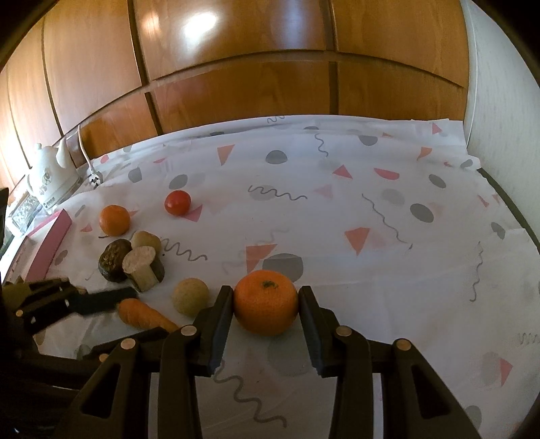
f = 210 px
Which is the far one, the point at (92, 294) or the point at (419, 238)? Answer: The point at (419, 238).
Which is the far one, the point at (312, 199) or the point at (432, 141)? Answer: The point at (432, 141).
Which is the far one, the point at (97, 266) or the point at (279, 145)? Answer: The point at (279, 145).
